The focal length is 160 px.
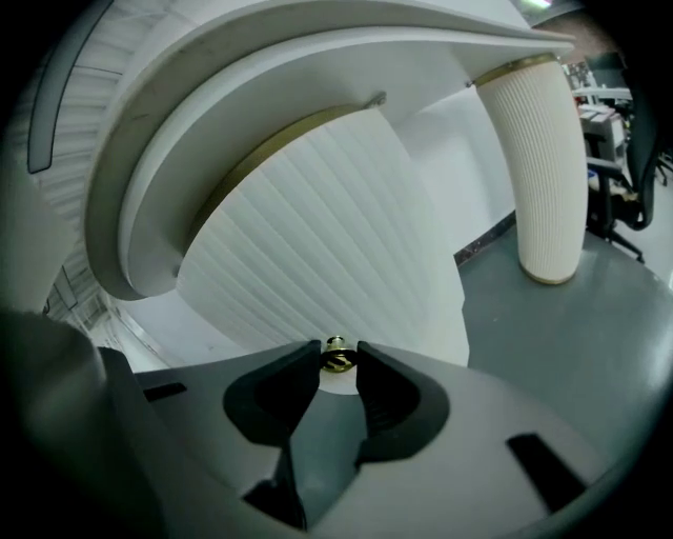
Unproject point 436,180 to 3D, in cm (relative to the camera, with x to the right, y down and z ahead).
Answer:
(39.6, -34.3, 52.6)

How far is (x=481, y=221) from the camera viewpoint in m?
0.595

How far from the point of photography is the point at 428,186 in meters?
0.541

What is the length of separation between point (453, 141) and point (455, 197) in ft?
0.758

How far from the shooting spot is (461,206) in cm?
57.0

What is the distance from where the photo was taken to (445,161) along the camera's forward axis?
1.597 ft

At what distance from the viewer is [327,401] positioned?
690 mm

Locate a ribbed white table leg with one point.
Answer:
[541,168]

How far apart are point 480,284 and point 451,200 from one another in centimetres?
40.6

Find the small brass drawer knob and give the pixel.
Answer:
(337, 355)

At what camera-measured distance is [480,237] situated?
2.074ft

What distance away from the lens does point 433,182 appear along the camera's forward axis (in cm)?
53.1

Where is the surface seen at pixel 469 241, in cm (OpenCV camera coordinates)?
(65.0, -12.4, 64.4)

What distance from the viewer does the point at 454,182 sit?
1.719 feet
